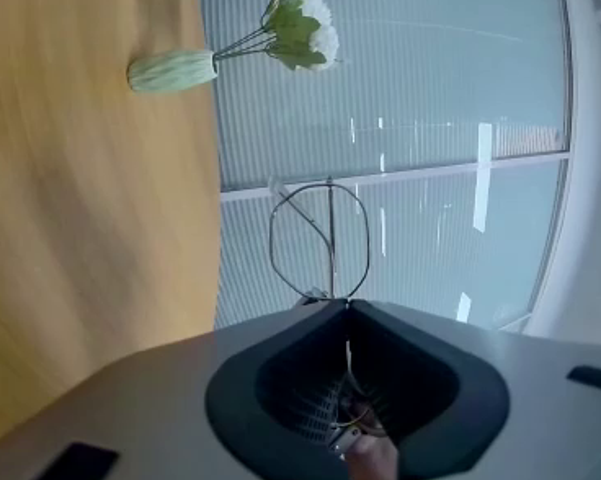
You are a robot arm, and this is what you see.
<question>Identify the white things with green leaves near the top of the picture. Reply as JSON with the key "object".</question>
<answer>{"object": "flowers"}</answer>
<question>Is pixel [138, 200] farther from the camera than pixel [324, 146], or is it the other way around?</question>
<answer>pixel [324, 146]</answer>
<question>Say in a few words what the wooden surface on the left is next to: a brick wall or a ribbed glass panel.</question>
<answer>A ribbed glass panel</answer>
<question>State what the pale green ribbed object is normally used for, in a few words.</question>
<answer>Holding flowers</answer>
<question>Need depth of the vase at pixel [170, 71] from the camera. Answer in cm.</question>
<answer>26.5</answer>
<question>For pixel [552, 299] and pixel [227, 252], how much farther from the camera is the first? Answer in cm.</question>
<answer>37.4</answer>
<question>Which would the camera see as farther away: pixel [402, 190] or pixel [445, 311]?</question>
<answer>pixel [445, 311]</answer>
